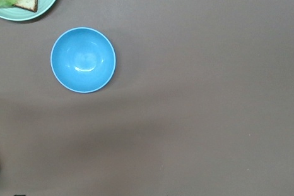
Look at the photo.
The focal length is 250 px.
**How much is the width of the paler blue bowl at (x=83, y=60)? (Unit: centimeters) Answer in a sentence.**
The real width of the paler blue bowl at (x=83, y=60) is roughly 13.9 cm.

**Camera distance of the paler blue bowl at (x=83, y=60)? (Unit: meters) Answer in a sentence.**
Seen from the camera, the paler blue bowl at (x=83, y=60) lies at a depth of 0.551 m.

